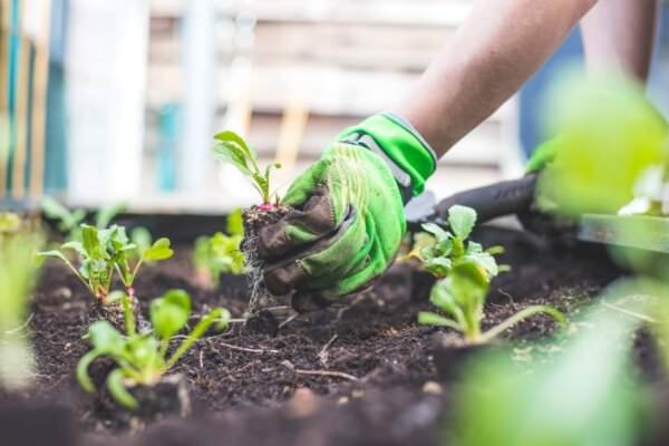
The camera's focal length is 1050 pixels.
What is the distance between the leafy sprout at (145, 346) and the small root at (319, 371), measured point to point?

5.9 inches

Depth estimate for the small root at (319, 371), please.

30.4 inches

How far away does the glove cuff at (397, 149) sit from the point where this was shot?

36.0 inches

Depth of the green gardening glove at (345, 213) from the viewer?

33.7 inches

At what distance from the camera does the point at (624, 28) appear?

48.0 inches

